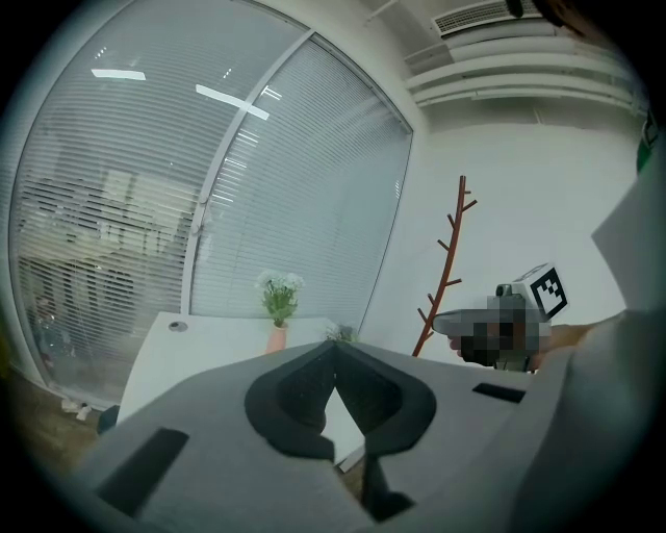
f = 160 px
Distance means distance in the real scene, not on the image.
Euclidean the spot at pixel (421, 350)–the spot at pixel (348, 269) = 0.768 metres
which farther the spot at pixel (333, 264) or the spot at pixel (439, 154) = The spot at pixel (439, 154)
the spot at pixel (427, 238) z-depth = 0.998 metres
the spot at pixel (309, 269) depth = 0.780 metres
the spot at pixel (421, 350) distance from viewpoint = 0.921 metres
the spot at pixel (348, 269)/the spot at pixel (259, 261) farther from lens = The spot at pixel (348, 269)
